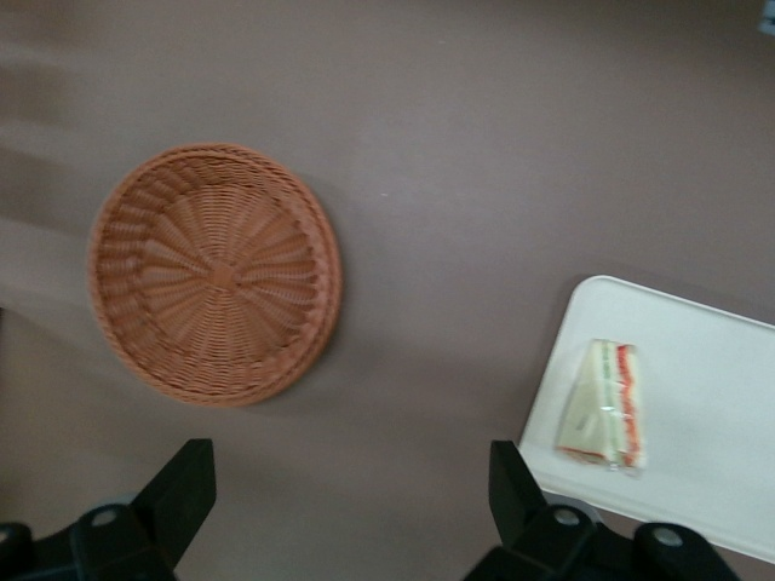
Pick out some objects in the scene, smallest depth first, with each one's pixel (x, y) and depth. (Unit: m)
- wrapped sandwich: [602, 423], 0.483 m
- white tray: [709, 373], 0.540 m
- round wicker basket: [214, 272], 0.560 m

